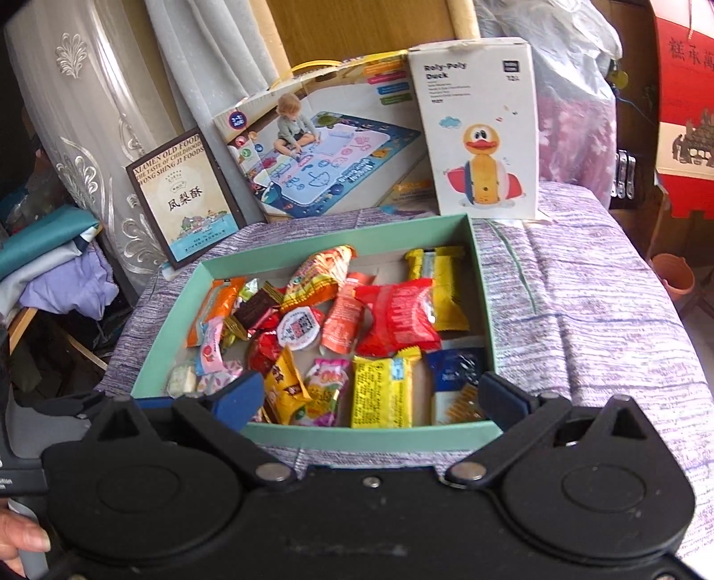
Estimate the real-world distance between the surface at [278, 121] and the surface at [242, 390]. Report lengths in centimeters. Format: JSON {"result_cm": 44.2}
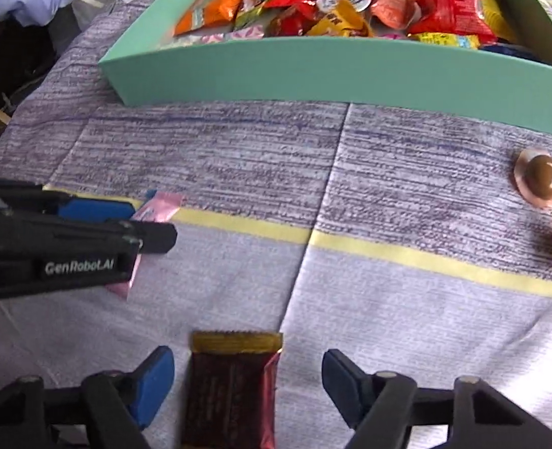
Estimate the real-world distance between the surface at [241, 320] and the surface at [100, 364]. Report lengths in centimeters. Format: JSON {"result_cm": 9.1}
